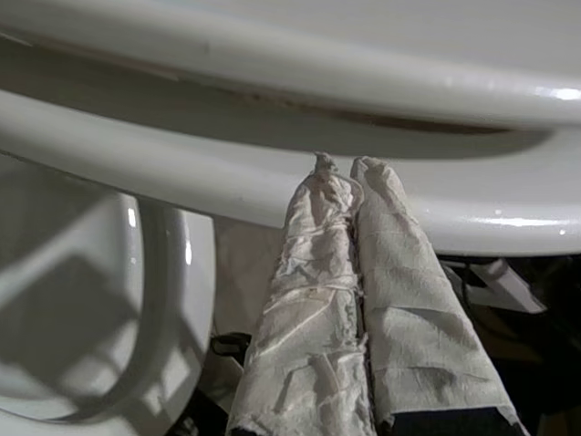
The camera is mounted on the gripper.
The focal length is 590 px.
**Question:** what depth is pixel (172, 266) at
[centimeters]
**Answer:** About 57.8 cm from the camera.

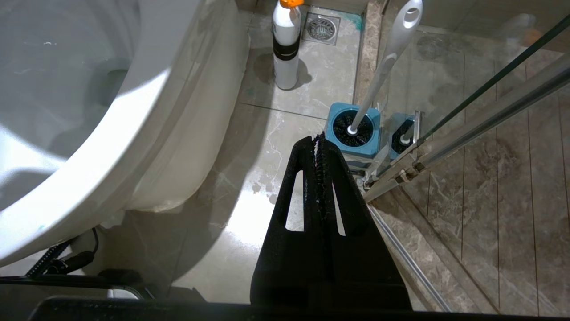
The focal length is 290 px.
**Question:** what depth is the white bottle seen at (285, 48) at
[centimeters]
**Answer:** About 64.8 cm from the camera.

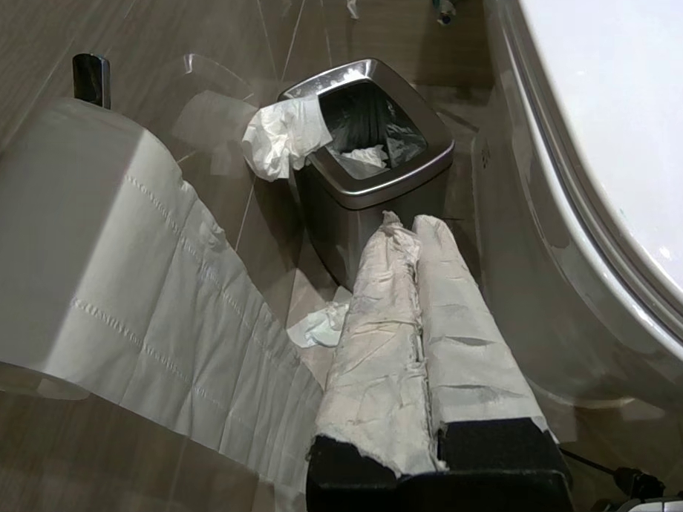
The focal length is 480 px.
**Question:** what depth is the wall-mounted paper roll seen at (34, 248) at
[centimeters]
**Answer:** About 16.1 cm from the camera.

